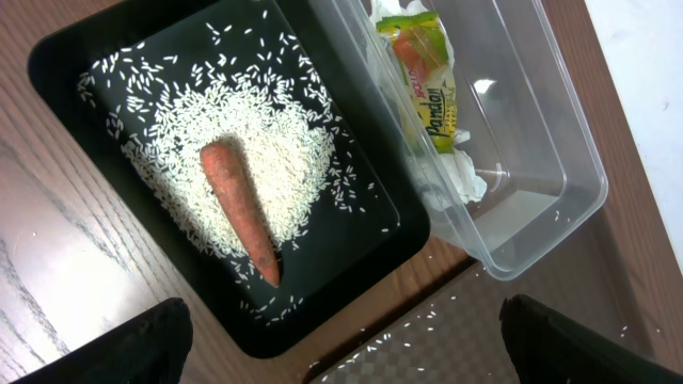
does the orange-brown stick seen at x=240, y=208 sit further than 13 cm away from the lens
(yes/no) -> yes
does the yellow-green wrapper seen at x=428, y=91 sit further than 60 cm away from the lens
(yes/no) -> no
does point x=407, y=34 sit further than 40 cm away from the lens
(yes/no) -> no
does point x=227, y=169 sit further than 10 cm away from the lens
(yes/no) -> yes
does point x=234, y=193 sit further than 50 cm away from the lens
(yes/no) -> no
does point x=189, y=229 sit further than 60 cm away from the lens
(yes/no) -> no
